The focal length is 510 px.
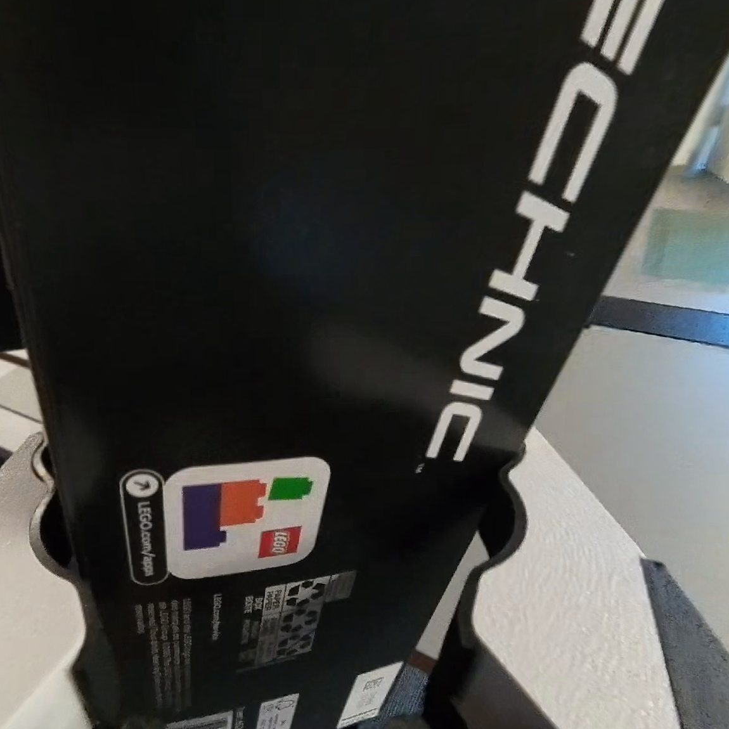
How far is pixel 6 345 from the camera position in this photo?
0.924 ft

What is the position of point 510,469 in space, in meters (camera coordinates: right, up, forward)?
(0.029, -0.022, 0.108)

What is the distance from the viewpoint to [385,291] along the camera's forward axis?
7.7cm

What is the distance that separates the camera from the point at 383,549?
0.106 m

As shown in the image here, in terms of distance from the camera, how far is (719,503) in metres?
0.553

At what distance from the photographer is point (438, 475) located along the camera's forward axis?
0.102 meters

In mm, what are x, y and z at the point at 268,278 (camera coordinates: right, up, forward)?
(-13, 11, 69)

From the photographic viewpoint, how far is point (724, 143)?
3.817 m

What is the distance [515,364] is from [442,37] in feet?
0.163

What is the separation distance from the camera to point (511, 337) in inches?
3.59

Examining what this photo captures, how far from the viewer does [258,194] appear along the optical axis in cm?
6.4

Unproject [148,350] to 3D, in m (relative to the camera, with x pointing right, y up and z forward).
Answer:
(-0.030, 0.002, 0.067)

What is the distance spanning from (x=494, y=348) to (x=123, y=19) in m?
0.067

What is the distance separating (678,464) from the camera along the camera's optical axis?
23.57 inches
